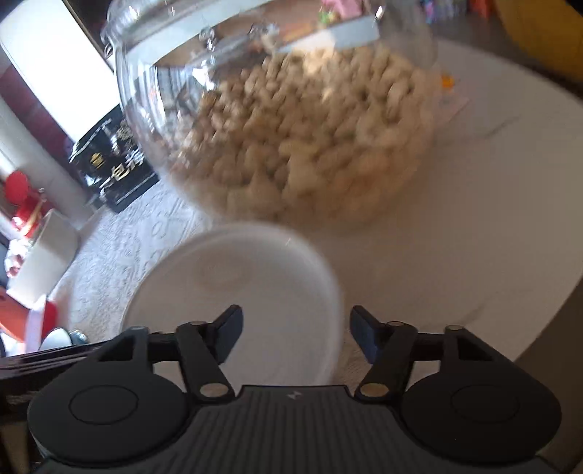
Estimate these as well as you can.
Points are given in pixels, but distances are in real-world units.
The straight-line distance between the point at (97, 91) and the point at (512, 157) is 175.7 centimetres.
In this image, the depth of the point at (512, 157) is roughly 21.5 centimetres.
Of the point at (390, 405) and the point at (411, 323), the one farther from the camera is the point at (411, 323).
The distance between the lens and the point at (458, 201) is 21.5 centimetres.
Between the point at (116, 361) and the point at (97, 91), the one that lies farther from the camera is the point at (97, 91).
Along the camera's viewing axis, the point at (514, 336) is 14.2 centimetres out.
Measured point to point, the point at (458, 201) and the point at (514, 336) are 13.0 centimetres apart.
The Euclidean distance from the point at (116, 361) to the point at (411, 323) measures 18.2 centimetres.
